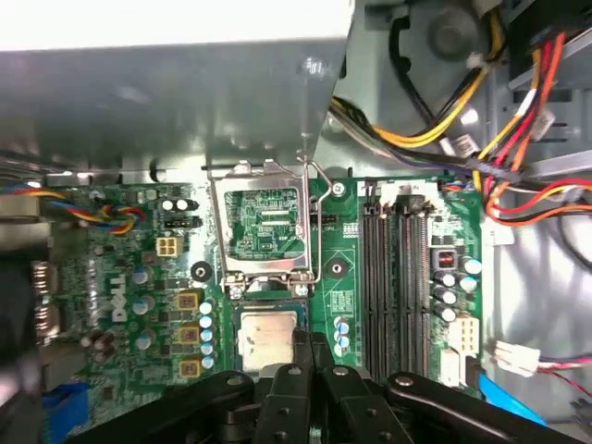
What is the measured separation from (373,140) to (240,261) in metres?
0.093

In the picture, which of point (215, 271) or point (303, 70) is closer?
point (303, 70)

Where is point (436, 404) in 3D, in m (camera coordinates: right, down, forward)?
(0.037, 0.045, 0.093)

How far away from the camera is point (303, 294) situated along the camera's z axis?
0.201 m

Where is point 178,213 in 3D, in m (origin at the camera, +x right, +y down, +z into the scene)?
(-0.064, -0.009, 0.201)

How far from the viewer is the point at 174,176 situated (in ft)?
0.685

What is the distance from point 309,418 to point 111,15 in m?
0.089

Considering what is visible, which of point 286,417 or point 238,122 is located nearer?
point 286,417

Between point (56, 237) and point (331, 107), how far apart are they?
15.0cm

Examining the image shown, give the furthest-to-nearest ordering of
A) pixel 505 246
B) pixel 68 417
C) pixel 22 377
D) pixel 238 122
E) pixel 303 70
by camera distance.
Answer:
pixel 505 246 > pixel 68 417 > pixel 22 377 > pixel 238 122 > pixel 303 70

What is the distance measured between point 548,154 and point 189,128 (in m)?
0.197

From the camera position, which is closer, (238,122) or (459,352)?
(238,122)

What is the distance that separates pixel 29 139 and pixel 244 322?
4.97 inches

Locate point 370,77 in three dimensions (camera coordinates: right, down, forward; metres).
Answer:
(0.044, -0.087, 0.209)

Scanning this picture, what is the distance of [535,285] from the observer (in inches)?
8.55

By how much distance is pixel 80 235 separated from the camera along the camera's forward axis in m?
0.197

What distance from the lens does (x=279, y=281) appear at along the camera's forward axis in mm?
198

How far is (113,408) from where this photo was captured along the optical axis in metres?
0.205

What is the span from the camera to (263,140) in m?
0.139

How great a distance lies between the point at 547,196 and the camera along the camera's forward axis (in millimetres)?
184

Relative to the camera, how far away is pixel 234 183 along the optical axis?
176mm

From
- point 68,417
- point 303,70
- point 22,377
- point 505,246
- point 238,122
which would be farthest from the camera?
point 505,246

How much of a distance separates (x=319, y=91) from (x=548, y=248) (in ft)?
0.658
